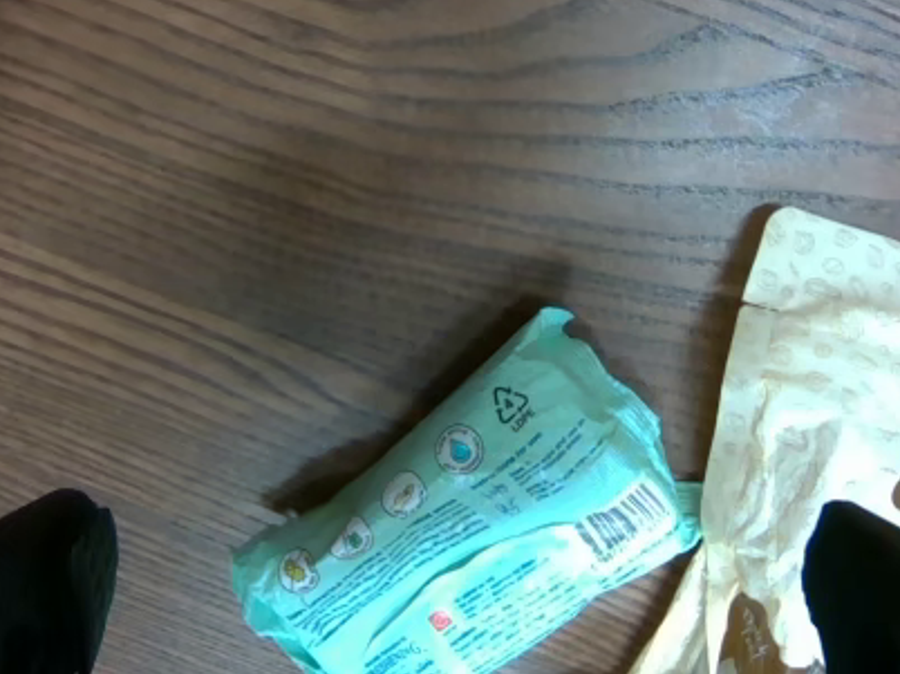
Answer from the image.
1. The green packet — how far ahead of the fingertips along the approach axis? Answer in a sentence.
Measured along the approach axis, the fingertips are short of the green packet by 7.7 cm.
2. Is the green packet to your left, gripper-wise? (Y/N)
N
